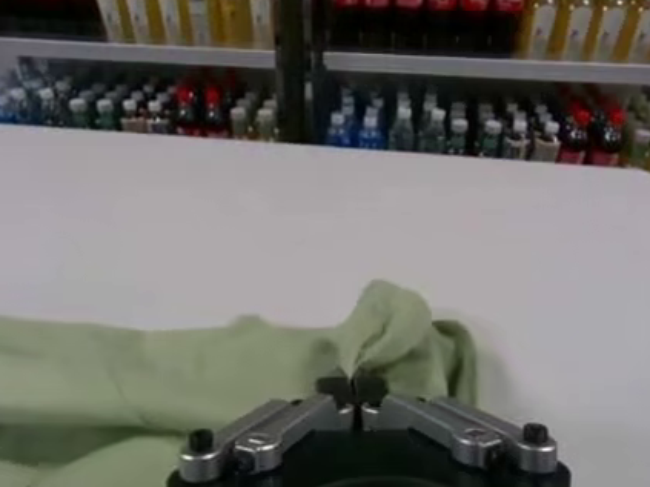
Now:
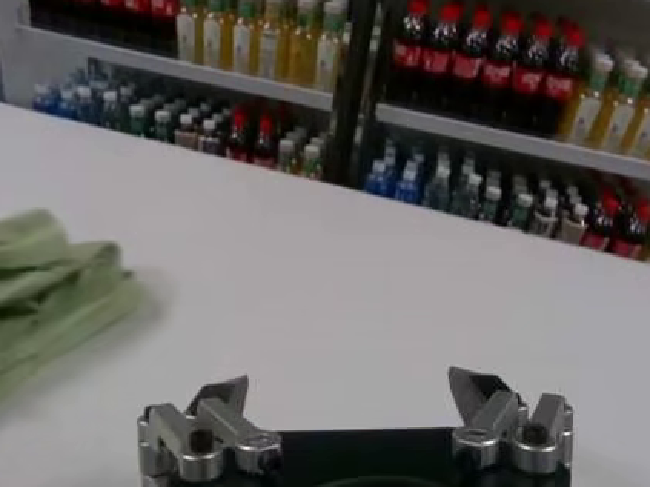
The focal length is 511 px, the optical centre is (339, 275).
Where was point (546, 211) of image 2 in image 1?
[516, 134]
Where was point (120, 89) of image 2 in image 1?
[56, 85]
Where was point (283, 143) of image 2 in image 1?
[234, 112]
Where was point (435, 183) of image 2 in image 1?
[398, 126]
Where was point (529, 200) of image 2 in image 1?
[497, 126]
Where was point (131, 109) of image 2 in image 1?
[72, 104]
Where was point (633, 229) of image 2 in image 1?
[609, 138]
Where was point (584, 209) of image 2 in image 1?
[555, 126]
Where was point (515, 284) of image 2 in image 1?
[479, 214]
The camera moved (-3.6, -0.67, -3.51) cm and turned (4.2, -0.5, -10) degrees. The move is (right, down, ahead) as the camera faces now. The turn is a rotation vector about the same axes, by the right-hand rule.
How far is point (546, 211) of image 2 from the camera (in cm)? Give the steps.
Match in image 1: (516, 134)
Lens distortion: small
Without the rotation = (516, 134) rotated by (-4.2, 0.5, 10) degrees = (537, 206)
Shift in x = 537 - 546 = -9 px, too small to triangulate
Depth by eye ≈ 125.9 cm
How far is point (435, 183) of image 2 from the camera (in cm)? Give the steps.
Match in image 1: (398, 126)
Lens distortion: small
Without the rotation = (398, 126) rotated by (-4.2, 0.5, 10) degrees = (423, 178)
Shift in x = 423 - 435 = -12 px
Pixels from centre = 423 - 339 = 84 px
Depth = (focal length · move right - pixels from centre · move ahead) / shift = (511 · (-3.6) - 84 · (-3.51)) / (-12) = (-1839.6 - (-294.84)) / (-12) = -1544.76 / (-12) = 128.7 cm
